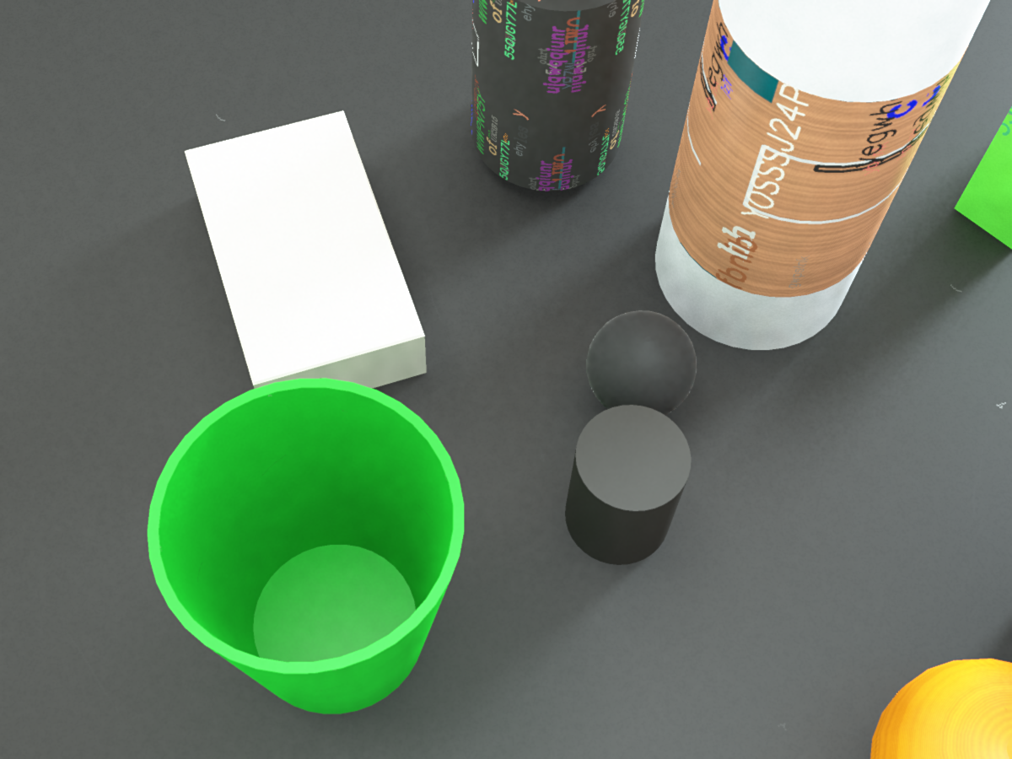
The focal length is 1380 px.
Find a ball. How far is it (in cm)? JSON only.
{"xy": [642, 362], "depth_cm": 48.1}
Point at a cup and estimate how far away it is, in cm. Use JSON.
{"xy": [309, 539], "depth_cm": 47.7}
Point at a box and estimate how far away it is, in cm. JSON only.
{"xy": [307, 256], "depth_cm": 50.6}
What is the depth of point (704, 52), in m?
0.434
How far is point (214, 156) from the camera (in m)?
0.525
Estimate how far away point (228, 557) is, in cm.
44.2
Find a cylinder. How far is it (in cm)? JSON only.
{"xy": [626, 483], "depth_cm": 44.6}
